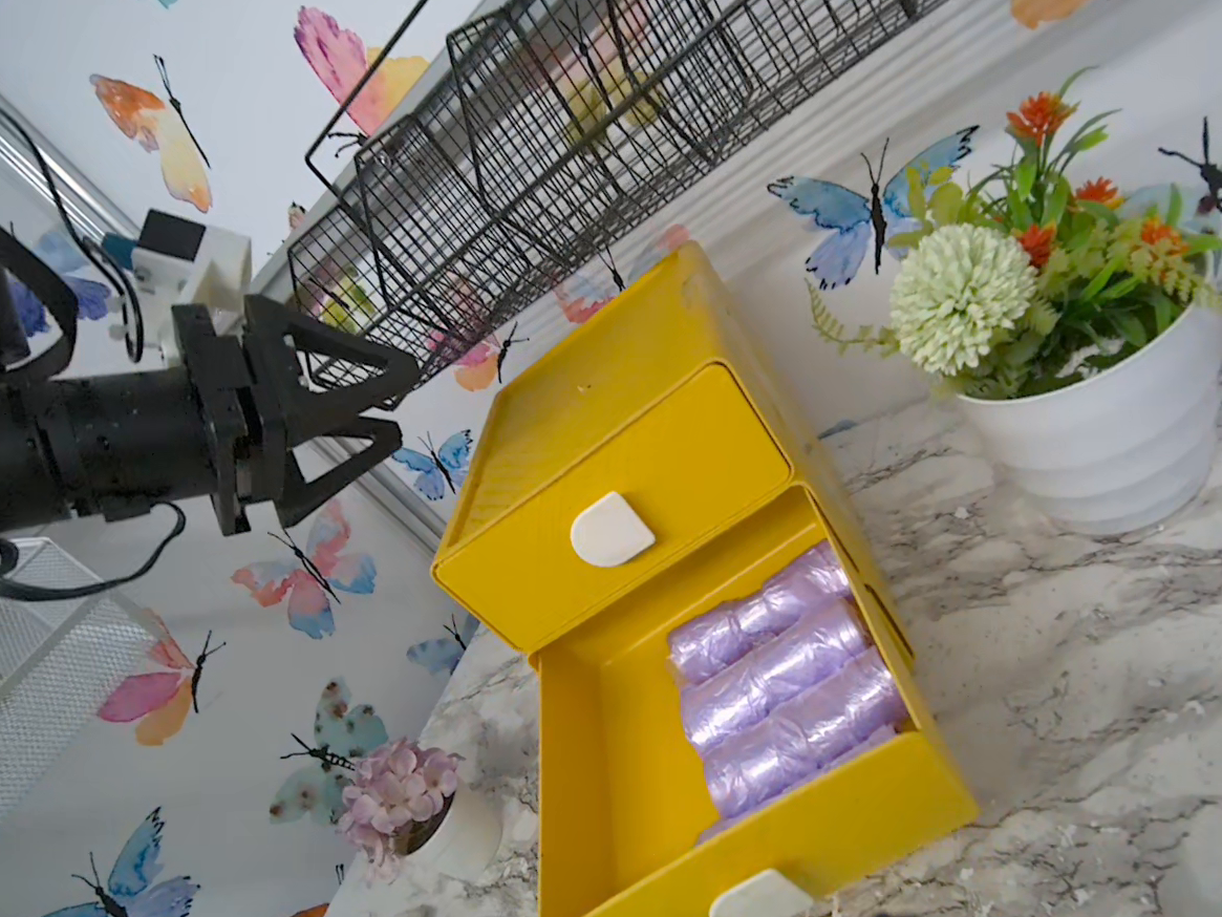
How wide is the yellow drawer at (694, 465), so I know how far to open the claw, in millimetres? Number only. 68
